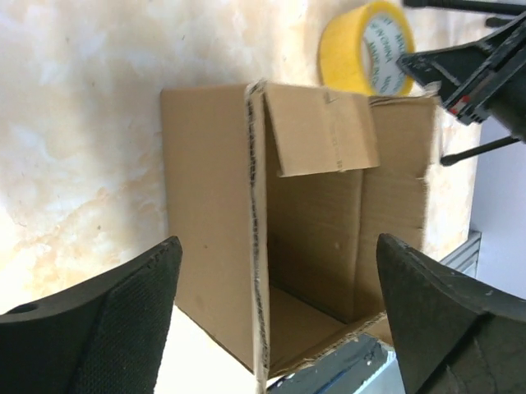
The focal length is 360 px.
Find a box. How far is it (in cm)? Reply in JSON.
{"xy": [297, 162], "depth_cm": 18.3}
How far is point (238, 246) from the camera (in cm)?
19.2
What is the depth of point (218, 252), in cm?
21.5
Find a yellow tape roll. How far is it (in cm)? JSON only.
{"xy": [371, 30], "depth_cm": 34.9}
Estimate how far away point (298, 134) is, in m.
0.186
